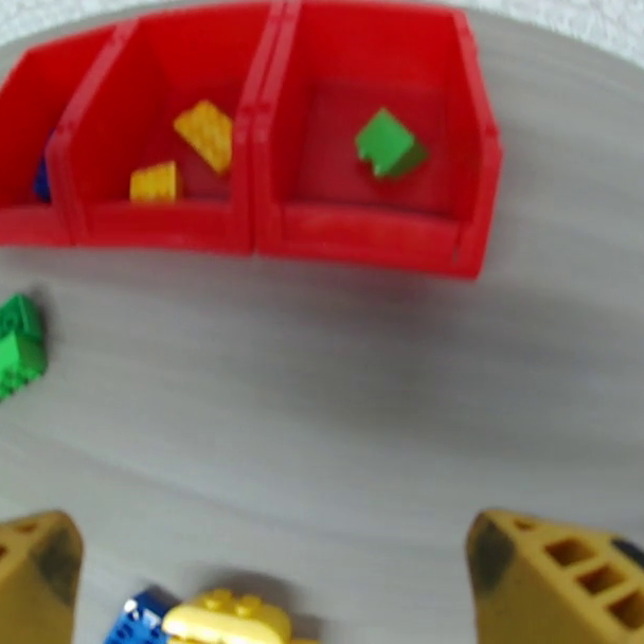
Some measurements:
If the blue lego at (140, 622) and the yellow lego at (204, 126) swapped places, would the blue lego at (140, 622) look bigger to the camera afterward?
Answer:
No.
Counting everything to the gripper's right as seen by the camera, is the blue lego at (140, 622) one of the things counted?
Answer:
No.
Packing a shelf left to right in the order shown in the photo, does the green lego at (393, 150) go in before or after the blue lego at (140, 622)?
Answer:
After.
